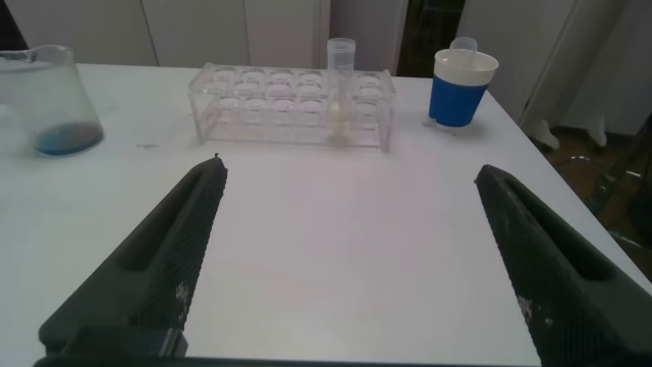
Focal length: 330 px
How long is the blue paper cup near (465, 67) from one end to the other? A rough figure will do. I'd guess 10 centimeters.
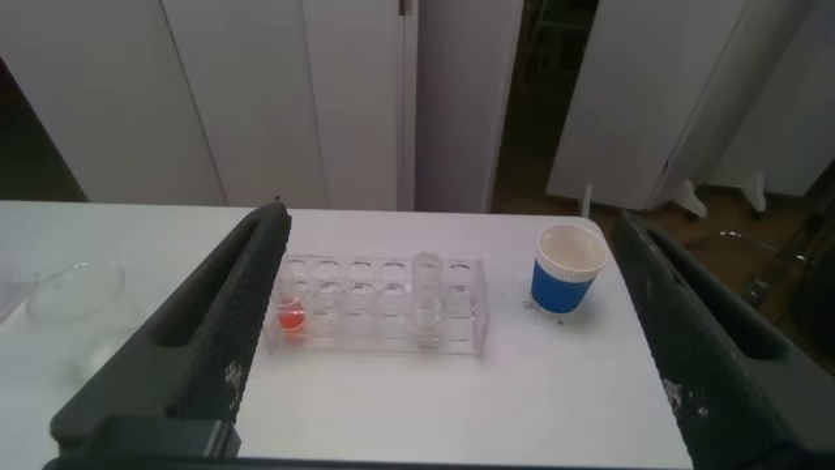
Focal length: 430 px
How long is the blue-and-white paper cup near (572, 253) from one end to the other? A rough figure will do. I'd guess 10 centimeters.
